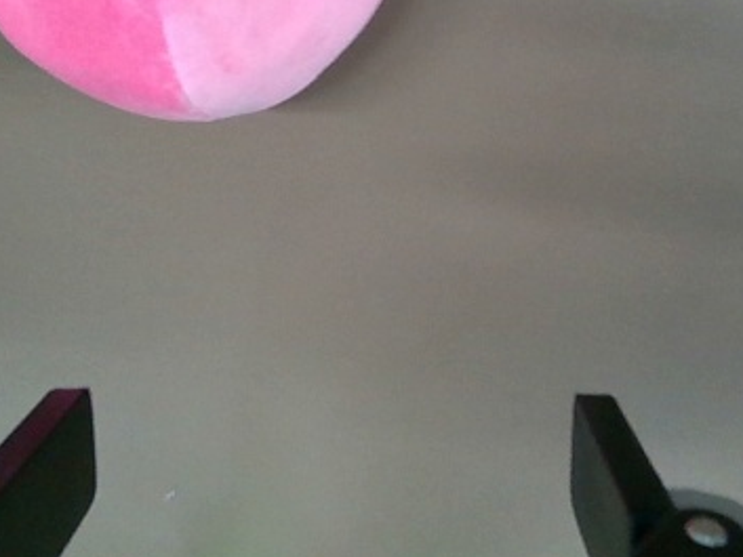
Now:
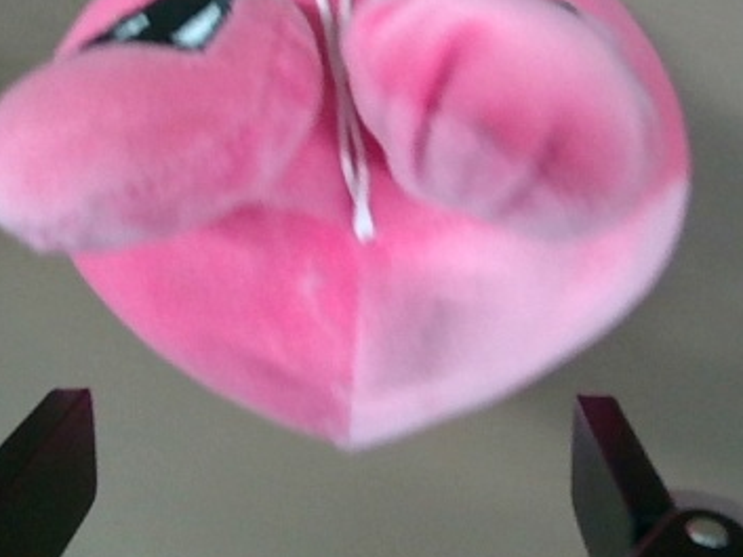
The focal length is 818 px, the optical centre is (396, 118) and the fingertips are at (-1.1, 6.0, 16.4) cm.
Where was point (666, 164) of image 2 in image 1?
out of view
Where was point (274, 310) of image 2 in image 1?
[117, 16]
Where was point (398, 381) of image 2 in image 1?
[195, 42]
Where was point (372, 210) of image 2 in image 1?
out of view
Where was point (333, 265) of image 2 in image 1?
out of view
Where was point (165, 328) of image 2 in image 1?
[69, 59]
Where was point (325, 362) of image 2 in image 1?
[151, 39]
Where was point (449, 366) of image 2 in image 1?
[225, 33]
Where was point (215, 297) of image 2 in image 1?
[86, 20]
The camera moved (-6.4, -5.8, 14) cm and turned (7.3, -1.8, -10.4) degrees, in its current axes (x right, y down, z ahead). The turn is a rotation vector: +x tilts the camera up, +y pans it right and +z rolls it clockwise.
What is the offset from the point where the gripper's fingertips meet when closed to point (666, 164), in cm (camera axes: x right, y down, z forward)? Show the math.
In image 1: out of view, so can't triangulate
Depth ≈ 22.8 cm
Right of the camera = (x − centre x) × depth / focal length = (666 − 396) × 22.8 / 818 = 7.5 cm
Down from the camera = (y − centre y) × depth / focal length = (164 − 118) × 22.8 / 818 = 1.3 cm
From the fingertips = (right, down, depth) − fingertips = (7.5, 1.3, 22.8) − (-1.1, 6.0, 16.4) = (8.6, -4.7, 6.4) cm
Is that point where the fingertips would close? no
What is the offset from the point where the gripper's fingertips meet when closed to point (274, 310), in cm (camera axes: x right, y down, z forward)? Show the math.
In image 1: (117, 16)
Lens distortion: small
Corrected for the turn = (117, 16) rotated by (-7.3, 1.8, 10.4) degrees = (161, 75)
Parallax in y = 75 − 310 = -235 px
Pixels from centre = 75 − 118 = -43 px
Depth = (focal length × move down − pixels from centre × move ahead) / parallax = (818 × (-5.8) − (-43) × 14) / (-235) = (-4744.4 − (-602)) / (-235) = -4142.4 / (-235) = 17.6 cm
Right of the camera = (x − centre x) × depth / focal length = (274 − 396) × 17.6 / 818 = -2.6 cm
Down from the camera = (y − centre y) × depth / focal length = (310 − 118) × 17.6 / 818 = 4.1 cm
From the fingertips = (right, down, depth) − fingertips = (-2.6, 4.1, 17.6) − (-1.1, 6.0, 16.4) = (-1.5, -1.9, 1.2) cm
Is that point where the fingertips would close? maybe
